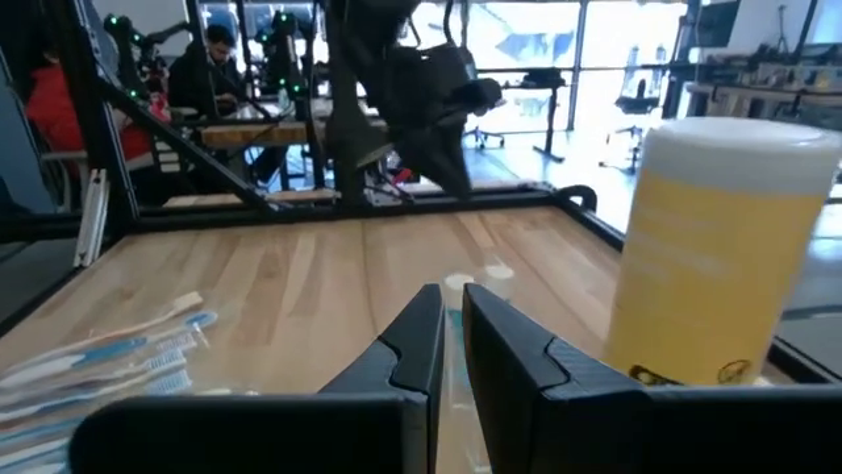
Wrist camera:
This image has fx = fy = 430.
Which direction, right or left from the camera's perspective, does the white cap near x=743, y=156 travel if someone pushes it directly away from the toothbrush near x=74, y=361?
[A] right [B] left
A
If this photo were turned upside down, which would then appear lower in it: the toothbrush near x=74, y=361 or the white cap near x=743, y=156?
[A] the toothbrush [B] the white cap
B
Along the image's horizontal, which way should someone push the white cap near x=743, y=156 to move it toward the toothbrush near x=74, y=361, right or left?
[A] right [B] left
B
